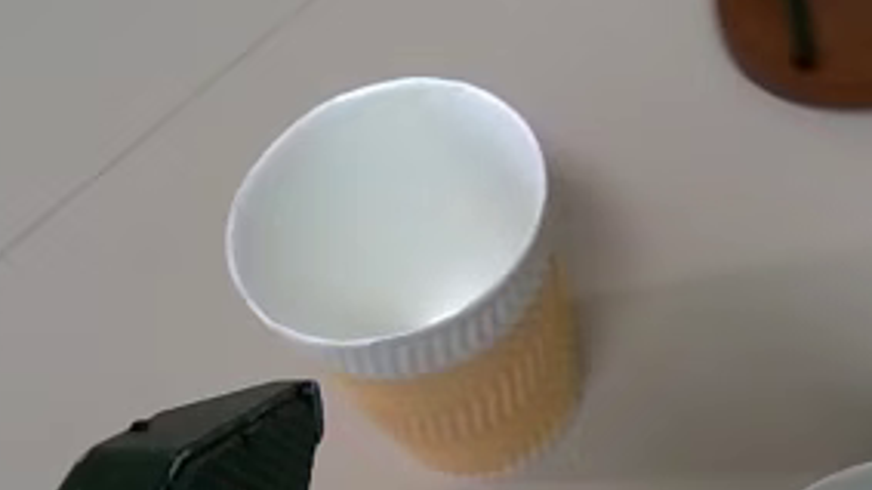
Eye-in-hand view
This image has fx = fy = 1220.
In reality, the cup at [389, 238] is 6.8 centimeters wide.
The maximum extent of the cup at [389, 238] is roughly 9.8 centimeters.
